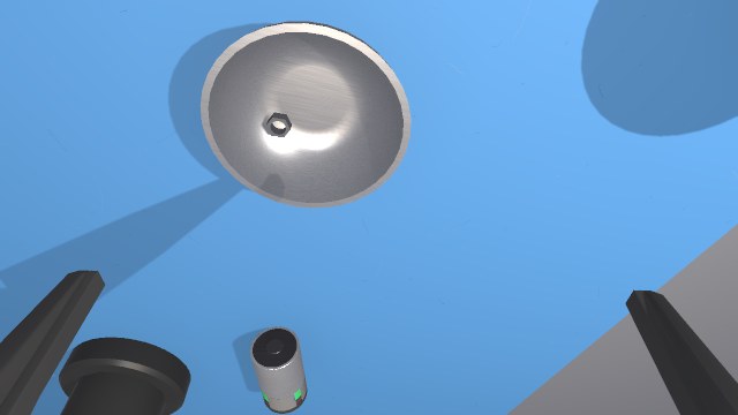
Operator: The spot at column 536, row 127 and the battery at column 279, row 369: which is further from the camera?
Robot: The battery at column 279, row 369.
Operator: The spot at column 216, row 342 and the nut at column 278, row 130: which is further from the camera?
Robot: The spot at column 216, row 342.
Operator: The spot at column 331, row 345 and the bowl at column 319, row 106: which is further from the camera?
Robot: The spot at column 331, row 345.
Operator: The spot at column 302, row 325 and the spot at column 332, row 238: which is further from the camera?
Robot: The spot at column 302, row 325.
Operator: The spot at column 664, row 395 and the spot at column 158, row 160: which is further from the camera?
Robot: The spot at column 664, row 395.
